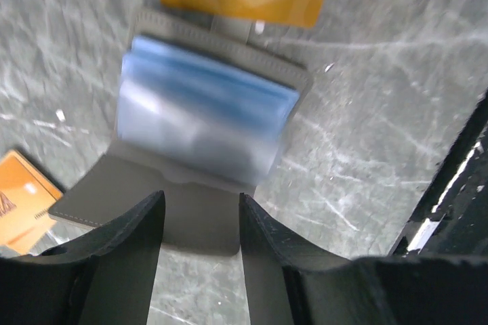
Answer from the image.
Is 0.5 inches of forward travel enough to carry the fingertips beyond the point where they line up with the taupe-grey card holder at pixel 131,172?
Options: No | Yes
No
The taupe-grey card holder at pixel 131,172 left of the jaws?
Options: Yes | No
Yes
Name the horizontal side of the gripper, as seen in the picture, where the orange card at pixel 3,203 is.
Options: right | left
left
